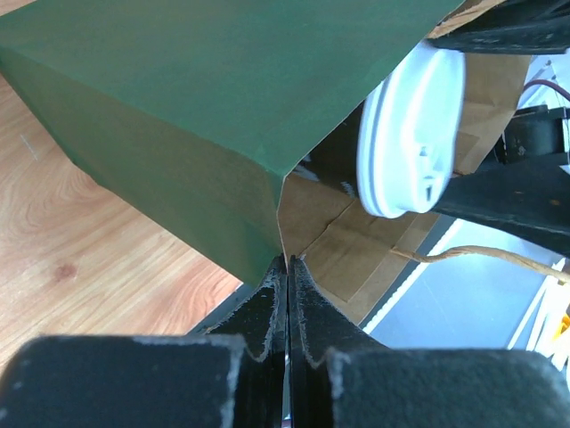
**Which sits in front relative to the camera, the spot at (455, 309) or the spot at (93, 168)? Reply in plain English.**
The spot at (93, 168) sits closer.

**In this photo, does the spot at (111, 159) lie less than 0.27 m from the point the shot was taken from?**
yep

**Any idea how far the spot at (514, 213) is from the spot at (455, 309)? Reply in plain English.**
Around 0.438 m.

**What depth does the camera see the spot at (232, 54) at? Reply in plain English.**
Estimated at 0.143 m.

**Is it the case that the spot at (59, 332) lies farther from the camera than the spot at (514, 213)?**
yep

**The spot at (59, 332) is how far from the spot at (515, 304)? Reply in plain English.**
Approximately 0.667 m.

**Distance from the spot at (93, 168) to the spot at (111, 159)? Reply in plain English.**
Around 0.061 m.

**Depth of the spot at (515, 304) from the viewer? Reply in plain English.**
0.643 m.

